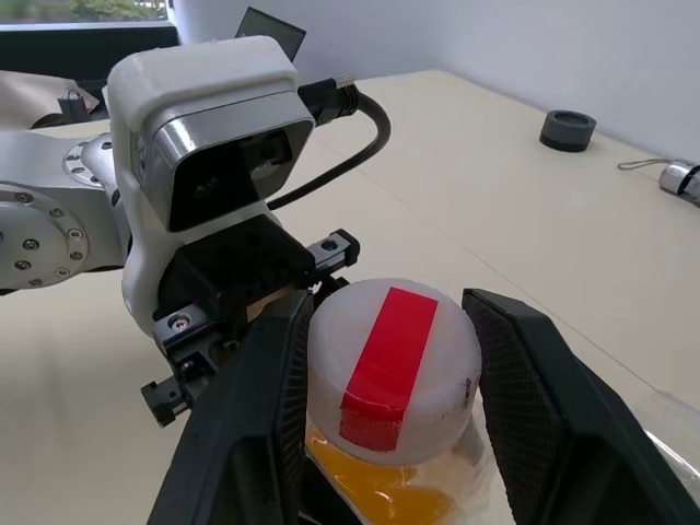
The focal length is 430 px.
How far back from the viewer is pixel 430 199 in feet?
1.552

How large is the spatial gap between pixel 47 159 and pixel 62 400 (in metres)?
0.164

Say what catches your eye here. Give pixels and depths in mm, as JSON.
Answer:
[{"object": "cap", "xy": [391, 366], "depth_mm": 84}]

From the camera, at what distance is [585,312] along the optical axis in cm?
34.5

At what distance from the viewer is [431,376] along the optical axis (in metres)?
0.083

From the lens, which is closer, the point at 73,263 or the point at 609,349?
the point at 73,263

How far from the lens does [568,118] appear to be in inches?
24.22

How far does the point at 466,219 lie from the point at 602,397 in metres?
0.397

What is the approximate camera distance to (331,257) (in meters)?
0.155

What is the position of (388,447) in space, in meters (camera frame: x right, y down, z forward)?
(0.008, 0.036, 0.083)

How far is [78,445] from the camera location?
9.61 inches

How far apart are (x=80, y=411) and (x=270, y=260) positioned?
202 mm

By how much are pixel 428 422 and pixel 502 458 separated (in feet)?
0.050

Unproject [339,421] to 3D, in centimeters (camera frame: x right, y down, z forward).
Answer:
(-0.1, 3.1, 8.5)

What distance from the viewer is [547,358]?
6.9 cm

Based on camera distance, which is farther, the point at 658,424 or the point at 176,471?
the point at 658,424

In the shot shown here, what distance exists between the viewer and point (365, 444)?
0.084m

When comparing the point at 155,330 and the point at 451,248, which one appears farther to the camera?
the point at 451,248
